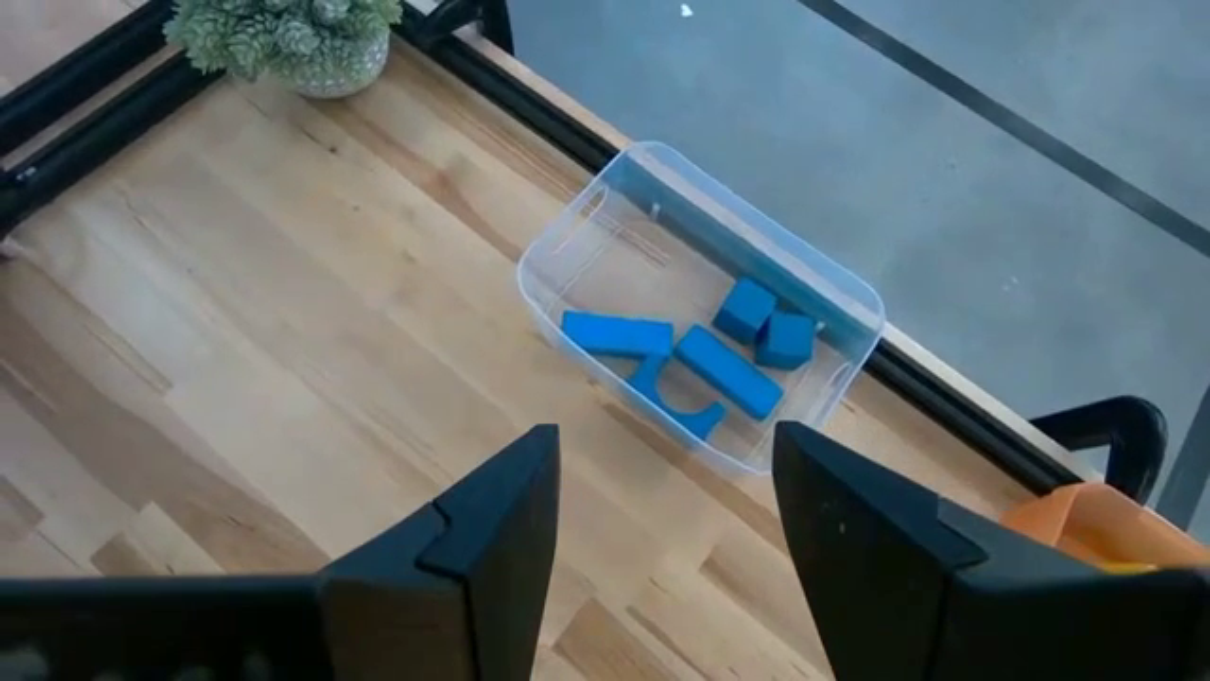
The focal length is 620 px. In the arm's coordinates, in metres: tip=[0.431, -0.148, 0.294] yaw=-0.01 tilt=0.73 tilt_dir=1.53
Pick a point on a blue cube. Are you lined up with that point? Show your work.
Blue cube: pixel (749, 303)
Where the gripper would land, going straight down: (619, 540)
Error right in the picture ≈ 0.088 m
Error up in the picture ≈ 0.154 m
Picture right, in the arm's axes = (cos(yaw), sin(yaw)) = (cos(-0.01), sin(-0.01)) = (1.000, -0.010)
Picture up, in the arm's axes = (-sin(yaw), cos(yaw)) = (0.010, 1.000)
Move = error right · picture right + error up · picture up = 0.088 · (1.000, -0.010) + 0.154 · (0.010, 1.000) = (0.090, 0.153) m
New position = tip + move = (0.431, -0.148) + (0.090, 0.153) = (0.521, 0.005) m
Length of the move = √(0.090² + 0.153²) = 0.178 m
Lined up (within 0.02 m)? 0.178 ≥ 0.02, so no
